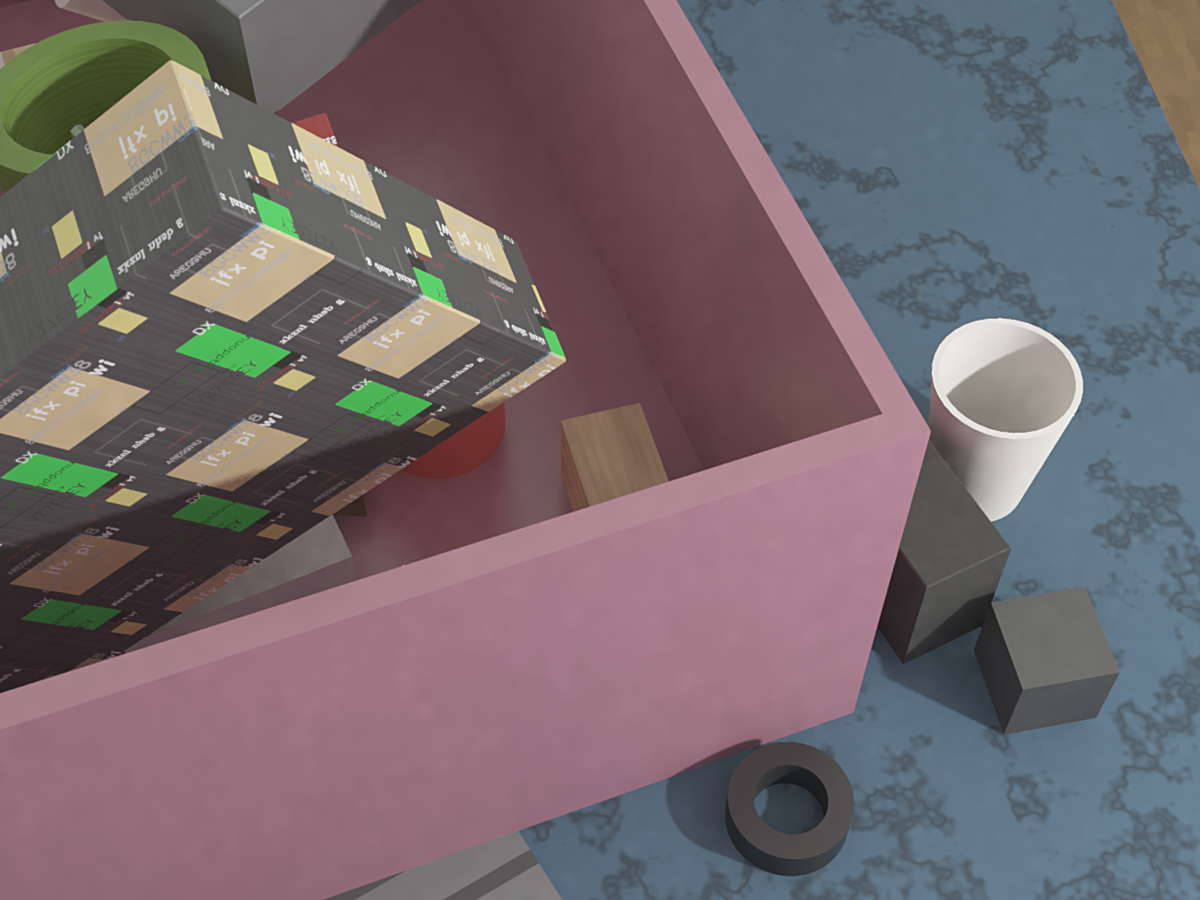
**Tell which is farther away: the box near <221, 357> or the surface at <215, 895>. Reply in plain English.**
Probably the surface at <215, 895>.

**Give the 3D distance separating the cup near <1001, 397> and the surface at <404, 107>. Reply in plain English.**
Close to 37.7 cm.

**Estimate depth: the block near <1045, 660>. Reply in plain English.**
Depth: 80.7 cm.

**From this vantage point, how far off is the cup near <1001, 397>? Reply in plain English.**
Looks like 89.4 cm.

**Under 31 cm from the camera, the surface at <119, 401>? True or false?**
False

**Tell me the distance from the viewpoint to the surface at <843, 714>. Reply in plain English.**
Roughly 83.7 cm.

